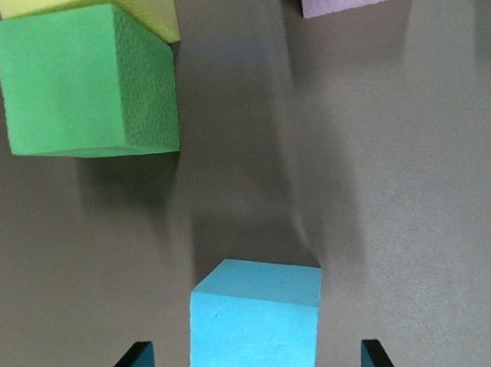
In a Cartesian frame with y pointing up over the image, would subtracting the y of the green block at pixel x=86, y=76 from the y of the yellow block at pixel x=155, y=14 give a negative or positive number?
positive
From the camera's view, the space between the green block at pixel x=86, y=76 and the light blue block at pixel x=254, y=310 lies on which side of the light blue block at pixel x=254, y=310, left or right?
left
If the light blue block at pixel x=254, y=310 drifted to the left in the image, would it gain clearance from the yellow block at pixel x=155, y=14?
no
Calling sorted(objects, key=lambda o: o.y) on pixel coordinates with y pointing down, which is last, the light blue block at pixel x=254, y=310 or the yellow block at pixel x=155, y=14?
the light blue block
Which way should the green block at pixel x=86, y=76 slide to reach the nearer side edge of the photo, right or left?
left
Is the yellow block at pixel x=155, y=14 lost if only the left half of the frame is kept?
no
